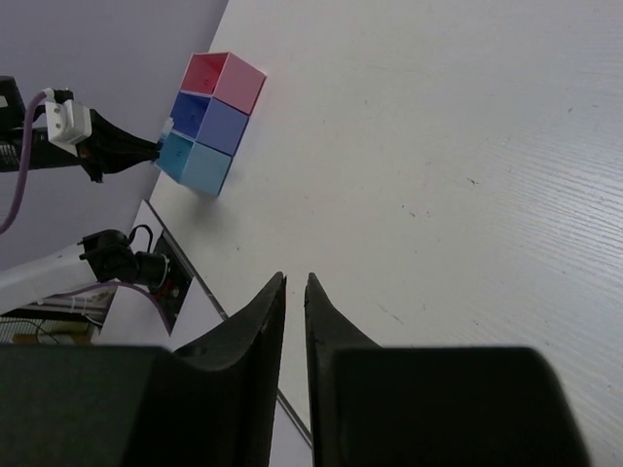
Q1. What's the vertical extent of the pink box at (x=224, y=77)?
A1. approximately 74 mm

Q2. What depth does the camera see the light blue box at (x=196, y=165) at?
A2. approximately 622 mm

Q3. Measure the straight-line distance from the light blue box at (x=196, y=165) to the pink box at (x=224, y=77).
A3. approximately 146 mm

